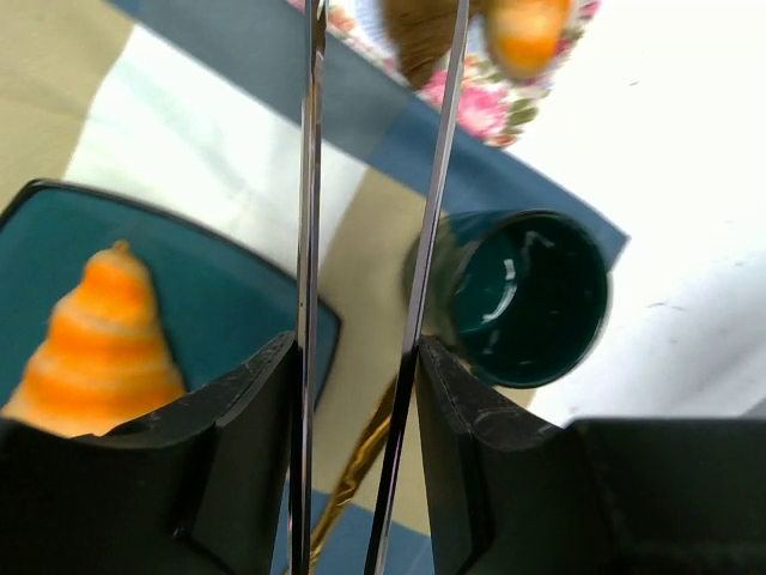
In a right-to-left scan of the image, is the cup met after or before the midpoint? Before.
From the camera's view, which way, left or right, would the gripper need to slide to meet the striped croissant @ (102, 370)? Left.
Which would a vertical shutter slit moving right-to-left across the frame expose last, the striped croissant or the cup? The striped croissant.
